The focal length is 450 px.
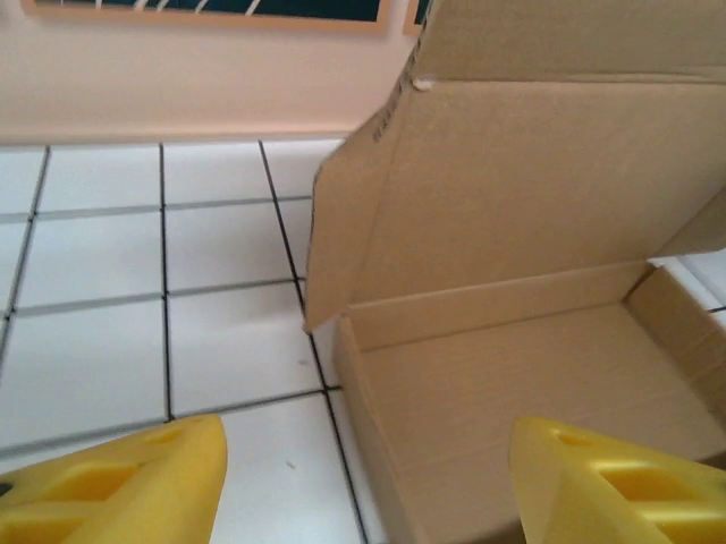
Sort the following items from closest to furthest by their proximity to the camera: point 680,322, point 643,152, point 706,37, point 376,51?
1. point 706,37
2. point 643,152
3. point 680,322
4. point 376,51

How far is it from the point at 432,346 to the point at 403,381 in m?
0.04

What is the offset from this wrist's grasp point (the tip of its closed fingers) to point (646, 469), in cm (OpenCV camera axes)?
(4.4, -0.3, -2.3)

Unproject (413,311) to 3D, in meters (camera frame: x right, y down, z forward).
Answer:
(0.037, 0.026, 0.315)

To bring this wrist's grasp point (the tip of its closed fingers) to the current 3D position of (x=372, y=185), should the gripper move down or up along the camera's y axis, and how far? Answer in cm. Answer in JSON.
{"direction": "up", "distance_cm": 7.4}

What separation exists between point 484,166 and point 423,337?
159 millimetres

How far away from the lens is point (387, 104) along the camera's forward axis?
17.3 cm

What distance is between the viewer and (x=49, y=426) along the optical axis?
0.26 meters

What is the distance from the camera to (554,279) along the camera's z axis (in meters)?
0.35

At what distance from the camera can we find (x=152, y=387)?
287mm

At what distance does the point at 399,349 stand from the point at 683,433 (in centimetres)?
21.6

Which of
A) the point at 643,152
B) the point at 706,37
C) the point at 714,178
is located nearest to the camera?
the point at 706,37

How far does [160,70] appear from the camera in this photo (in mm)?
438

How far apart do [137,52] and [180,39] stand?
0.139 ft

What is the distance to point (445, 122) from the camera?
0.617 feet

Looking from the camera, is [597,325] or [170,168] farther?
[170,168]

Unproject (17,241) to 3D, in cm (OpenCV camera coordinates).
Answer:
(-26.8, -2.5, 34.7)

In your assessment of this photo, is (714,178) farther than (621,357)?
No

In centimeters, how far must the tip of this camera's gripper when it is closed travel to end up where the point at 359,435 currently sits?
19.5

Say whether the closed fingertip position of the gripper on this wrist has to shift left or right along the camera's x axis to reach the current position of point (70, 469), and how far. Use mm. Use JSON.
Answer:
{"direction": "left", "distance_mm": 47}

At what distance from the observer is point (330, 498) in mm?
261

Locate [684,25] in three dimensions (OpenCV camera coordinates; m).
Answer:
(0.133, -0.102, 0.183)

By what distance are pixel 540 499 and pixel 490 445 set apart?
0.23 m

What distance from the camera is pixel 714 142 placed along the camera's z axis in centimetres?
26.2

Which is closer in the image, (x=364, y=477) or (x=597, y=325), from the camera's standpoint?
(x=364, y=477)

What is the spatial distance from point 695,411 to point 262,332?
0.33m

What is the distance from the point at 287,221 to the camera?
1.341 ft
